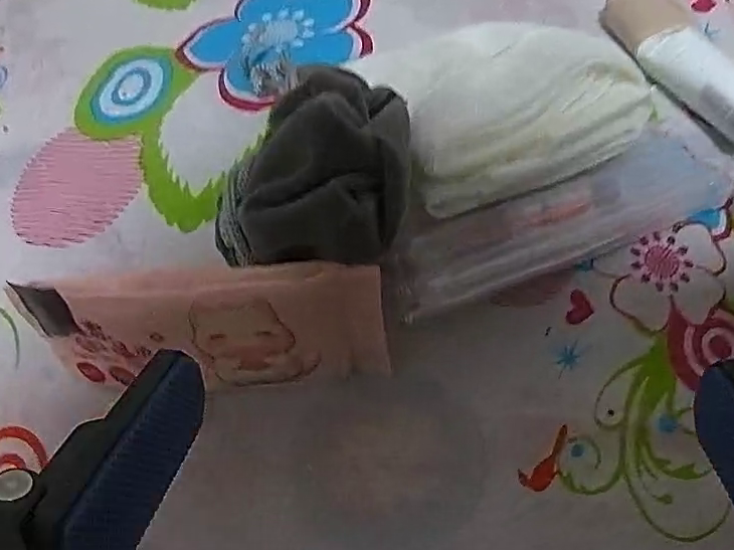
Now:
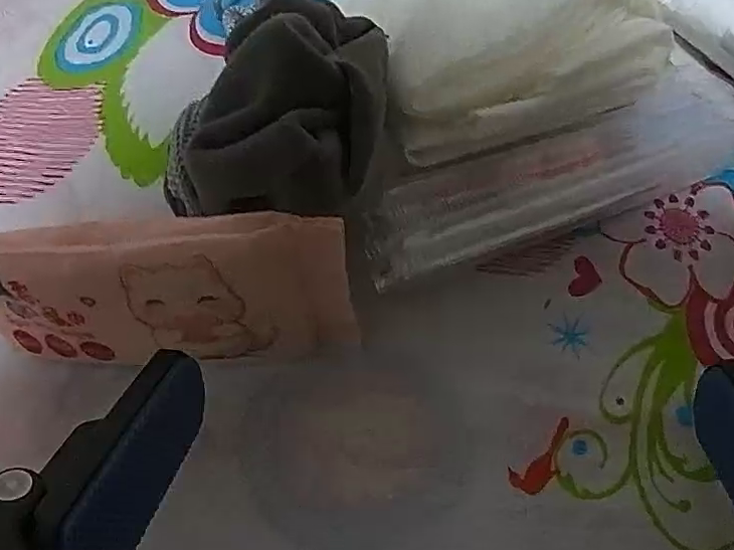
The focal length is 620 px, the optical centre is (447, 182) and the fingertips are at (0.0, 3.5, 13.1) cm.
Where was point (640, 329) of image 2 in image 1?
[629, 351]
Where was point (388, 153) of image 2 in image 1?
[413, 208]
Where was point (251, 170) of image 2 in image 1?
[301, 227]
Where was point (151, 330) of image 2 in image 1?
[211, 360]
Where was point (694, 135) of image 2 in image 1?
[675, 181]
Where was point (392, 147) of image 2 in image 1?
[416, 203]
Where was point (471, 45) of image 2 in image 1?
[481, 113]
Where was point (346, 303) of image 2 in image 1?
[380, 336]
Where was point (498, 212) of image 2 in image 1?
[506, 255]
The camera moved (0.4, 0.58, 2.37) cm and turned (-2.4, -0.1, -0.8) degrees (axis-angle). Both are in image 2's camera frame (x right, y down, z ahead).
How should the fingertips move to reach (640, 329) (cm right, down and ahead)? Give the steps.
Match in image 1: (629, 351)
Lens distortion: too large to triangulate
Estimated depth ≈ 13.2 cm
Right of the camera ≈ 4.4 cm
Down from the camera ≈ 3.3 cm
Offset = (right, down, depth) - fingertips = (4.4, 3.3, 13.2) - (0.0, 3.5, 13.1) = (4.4, -0.2, 0.1) cm
Between the fingers? maybe
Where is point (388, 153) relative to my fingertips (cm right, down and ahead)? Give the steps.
Match in image 1: (413, 208)
Lens distortion: small
Corrected for the turn = (413, 208) rotated by (2.4, 0.1, 0.8) degrees = (414, 182)
Disparity in y = 182 - 153 = 29 px
Pixels from centre = 182 - 182 = 0 px
Depth = (focal length * move down - pixels from centre * move ahead) / disparity = (620 * 0.58 - 0 * 2.37) / 29 = (359.6 - 0) / 29 = 359.6 / 29 = 12.4 cm
Right of the camera = (x - centre x) * depth / focal length = (388 - 447) * 12.4 / 620 = -1.2 cm
Down from the camera = (y - centre y) * depth / focal length = (153 - 182) * 12.4 / 620 = -0.6 cm
Offset = (right, down, depth) - fingertips = (-1.2, -0.6, 12.4) - (0.0, 3.5, 13.1) = (-1.2, -4.1, -0.7) cm
Between the fingers? no
